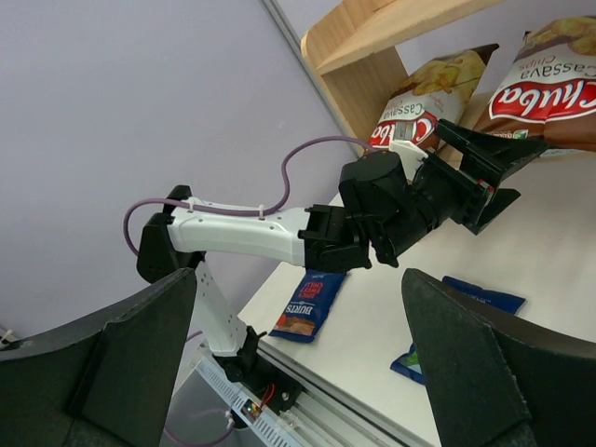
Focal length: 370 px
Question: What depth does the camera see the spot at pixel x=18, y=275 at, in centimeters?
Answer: It's 74.5cm away.

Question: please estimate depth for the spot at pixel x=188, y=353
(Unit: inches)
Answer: About 38.5in.

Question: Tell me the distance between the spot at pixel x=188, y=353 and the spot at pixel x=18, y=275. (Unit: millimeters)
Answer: Close to 437mm.

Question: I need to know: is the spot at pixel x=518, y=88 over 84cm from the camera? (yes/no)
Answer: No.

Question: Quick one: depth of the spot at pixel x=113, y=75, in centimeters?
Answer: Looks like 81.8cm.

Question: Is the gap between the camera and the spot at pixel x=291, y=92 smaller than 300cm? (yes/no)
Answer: Yes.

